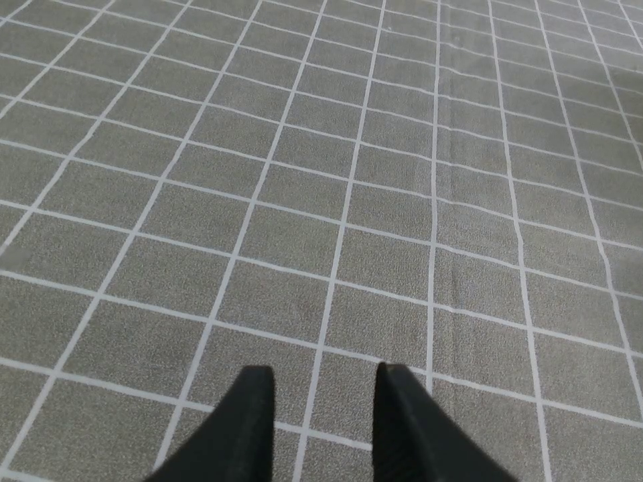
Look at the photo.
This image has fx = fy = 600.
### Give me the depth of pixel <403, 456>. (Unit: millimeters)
90 millimeters

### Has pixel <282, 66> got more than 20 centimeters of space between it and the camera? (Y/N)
Y

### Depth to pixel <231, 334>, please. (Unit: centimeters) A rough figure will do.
26 centimeters

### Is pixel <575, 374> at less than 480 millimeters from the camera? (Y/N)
Y

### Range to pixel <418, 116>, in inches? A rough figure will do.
16 inches

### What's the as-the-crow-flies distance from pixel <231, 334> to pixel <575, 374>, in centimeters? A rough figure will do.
16 centimeters

